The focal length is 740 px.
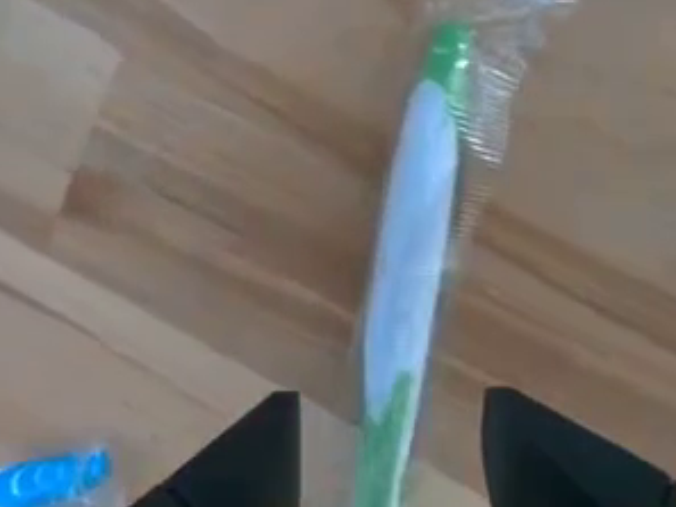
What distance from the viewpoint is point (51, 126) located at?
0.139 metres

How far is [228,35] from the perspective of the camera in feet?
0.428

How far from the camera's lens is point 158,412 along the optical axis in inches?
5.90

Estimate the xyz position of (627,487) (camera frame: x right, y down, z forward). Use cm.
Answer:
(2.8, 2.3, 7.2)

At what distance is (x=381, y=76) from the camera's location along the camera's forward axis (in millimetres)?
128

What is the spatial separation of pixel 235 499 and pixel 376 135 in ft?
0.254

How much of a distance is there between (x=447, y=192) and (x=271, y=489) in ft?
0.221

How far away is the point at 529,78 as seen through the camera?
12.5 centimetres

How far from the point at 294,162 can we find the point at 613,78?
56 mm

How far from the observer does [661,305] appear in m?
0.130

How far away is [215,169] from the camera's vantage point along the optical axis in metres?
0.136

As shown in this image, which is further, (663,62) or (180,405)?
(180,405)

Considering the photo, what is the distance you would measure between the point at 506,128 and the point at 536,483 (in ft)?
0.214

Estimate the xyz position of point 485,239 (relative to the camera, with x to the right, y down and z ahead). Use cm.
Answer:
(2.6, -0.2, 13.2)

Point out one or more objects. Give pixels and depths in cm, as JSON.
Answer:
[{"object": "green toothbrush", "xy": [404, 267], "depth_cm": 12.9}]

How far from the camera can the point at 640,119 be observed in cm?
12.4

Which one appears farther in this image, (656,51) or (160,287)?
(160,287)
